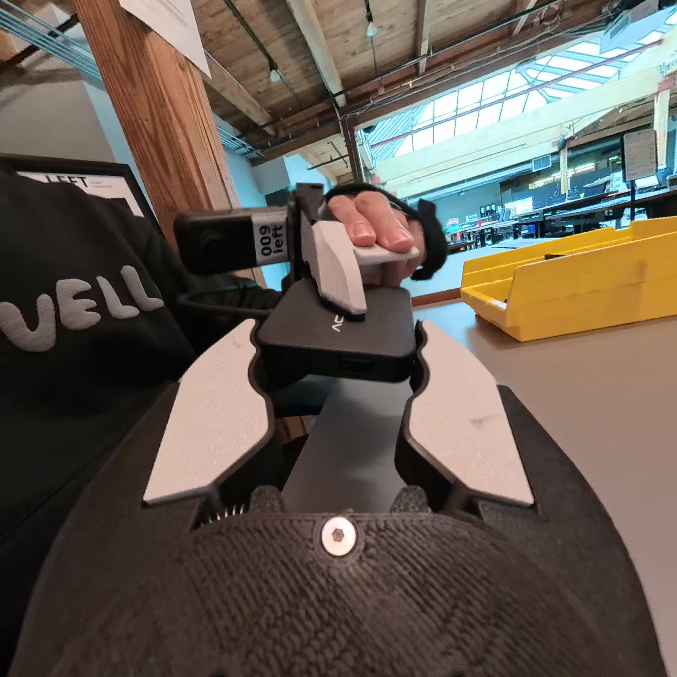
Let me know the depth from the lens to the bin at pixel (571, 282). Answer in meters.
I'd estimate 0.339 m.

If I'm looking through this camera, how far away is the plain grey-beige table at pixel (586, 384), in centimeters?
About 26.1 cm.

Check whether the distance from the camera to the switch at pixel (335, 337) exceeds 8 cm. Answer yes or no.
Yes.

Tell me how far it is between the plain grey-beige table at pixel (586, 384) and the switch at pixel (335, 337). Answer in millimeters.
Best guess: 277 mm.

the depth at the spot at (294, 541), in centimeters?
The camera is 4.9 cm from the spot at (294, 541).

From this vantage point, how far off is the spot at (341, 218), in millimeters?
The camera is 174 mm from the spot at (341, 218).

